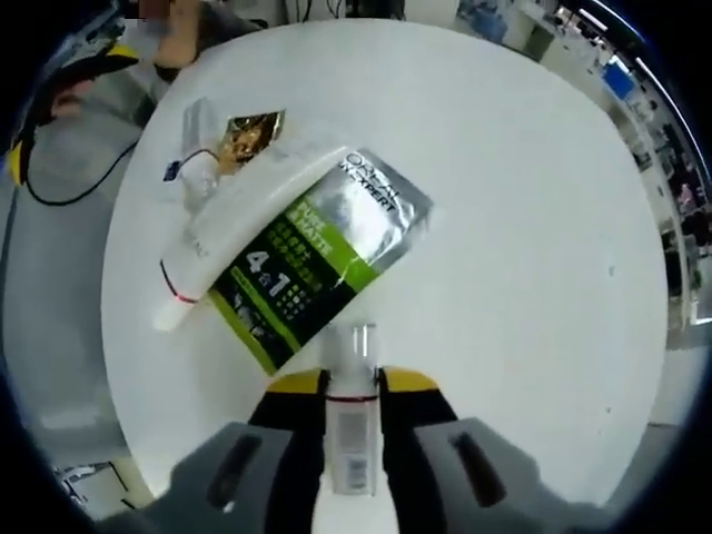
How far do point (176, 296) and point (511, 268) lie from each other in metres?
0.24

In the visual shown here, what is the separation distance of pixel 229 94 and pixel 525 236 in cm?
33.7

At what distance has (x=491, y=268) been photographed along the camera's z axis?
0.493 ft

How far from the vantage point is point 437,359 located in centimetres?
13.8

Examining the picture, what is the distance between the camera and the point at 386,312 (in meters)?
0.14

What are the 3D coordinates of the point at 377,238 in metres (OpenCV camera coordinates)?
(0.016, -0.018, 0.151)

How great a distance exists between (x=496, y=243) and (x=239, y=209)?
181 millimetres

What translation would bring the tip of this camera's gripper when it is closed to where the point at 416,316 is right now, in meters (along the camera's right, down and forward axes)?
(0.029, -0.023, 0.016)

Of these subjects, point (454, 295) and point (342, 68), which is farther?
point (342, 68)

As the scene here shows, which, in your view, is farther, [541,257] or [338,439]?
[541,257]

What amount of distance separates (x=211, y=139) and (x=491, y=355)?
0.28 m

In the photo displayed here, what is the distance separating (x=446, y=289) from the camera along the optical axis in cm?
14.7

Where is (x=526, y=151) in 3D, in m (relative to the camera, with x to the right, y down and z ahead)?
(0.185, -0.122, 0.176)

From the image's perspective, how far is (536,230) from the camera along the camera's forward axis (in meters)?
0.16

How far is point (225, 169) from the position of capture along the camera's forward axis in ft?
0.53

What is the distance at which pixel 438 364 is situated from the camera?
137 mm

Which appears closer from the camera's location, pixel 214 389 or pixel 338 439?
pixel 338 439

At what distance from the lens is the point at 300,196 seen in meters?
0.15

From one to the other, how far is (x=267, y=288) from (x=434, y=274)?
10.9 cm

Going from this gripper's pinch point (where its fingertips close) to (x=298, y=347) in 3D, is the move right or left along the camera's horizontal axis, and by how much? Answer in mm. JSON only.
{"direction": "left", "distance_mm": 45}

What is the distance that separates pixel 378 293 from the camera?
0.479ft

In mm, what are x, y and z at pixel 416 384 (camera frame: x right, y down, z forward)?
(26, 49, 84)

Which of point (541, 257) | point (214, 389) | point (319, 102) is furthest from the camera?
point (319, 102)

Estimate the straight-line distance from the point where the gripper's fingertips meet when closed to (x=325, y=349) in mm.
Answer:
31

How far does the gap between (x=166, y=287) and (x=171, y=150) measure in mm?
167

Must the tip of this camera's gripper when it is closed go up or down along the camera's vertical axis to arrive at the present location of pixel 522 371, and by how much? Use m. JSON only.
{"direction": "down", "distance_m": 0.028}

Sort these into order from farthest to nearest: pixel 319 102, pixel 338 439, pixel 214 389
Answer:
pixel 319 102 > pixel 214 389 > pixel 338 439
